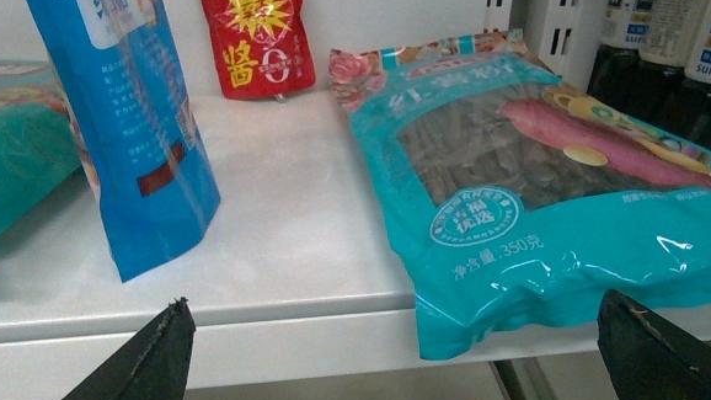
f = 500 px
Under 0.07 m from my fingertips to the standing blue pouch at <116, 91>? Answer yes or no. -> no
